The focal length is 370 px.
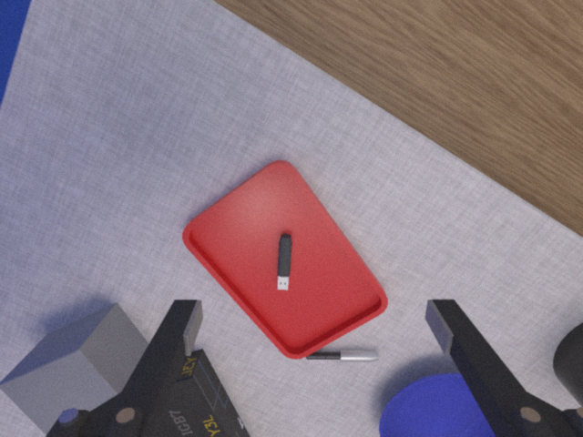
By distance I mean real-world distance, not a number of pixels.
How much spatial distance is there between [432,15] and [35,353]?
971 millimetres

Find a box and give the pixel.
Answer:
(199,403)

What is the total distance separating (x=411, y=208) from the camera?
0.278 metres

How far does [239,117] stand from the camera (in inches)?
10.10

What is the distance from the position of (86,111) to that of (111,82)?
0.028 meters

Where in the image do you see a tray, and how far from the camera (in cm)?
(317,262), 29.2 cm

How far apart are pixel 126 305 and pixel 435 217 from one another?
26.3cm

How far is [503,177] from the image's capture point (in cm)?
99.5

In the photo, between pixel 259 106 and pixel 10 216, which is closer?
pixel 259 106

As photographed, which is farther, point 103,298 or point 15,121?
point 103,298

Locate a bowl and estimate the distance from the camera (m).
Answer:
[434, 410], 0.344 m

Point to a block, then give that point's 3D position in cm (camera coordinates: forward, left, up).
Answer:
(76,366), at (26.2, 15.3, -10.5)

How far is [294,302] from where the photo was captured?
0.306 meters

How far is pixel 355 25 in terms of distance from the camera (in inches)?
34.32

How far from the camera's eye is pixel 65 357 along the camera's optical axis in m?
0.259

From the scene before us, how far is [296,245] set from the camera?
28.7 cm

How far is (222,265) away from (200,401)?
0.115 m

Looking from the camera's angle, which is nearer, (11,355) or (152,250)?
(152,250)

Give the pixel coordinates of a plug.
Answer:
(284,260)

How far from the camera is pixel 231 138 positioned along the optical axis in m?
0.262

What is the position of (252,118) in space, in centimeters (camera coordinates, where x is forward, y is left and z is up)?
(25.7, 2.7, 6.9)

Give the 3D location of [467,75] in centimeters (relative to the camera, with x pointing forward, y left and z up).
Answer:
(90.6, -43.2, 35.2)
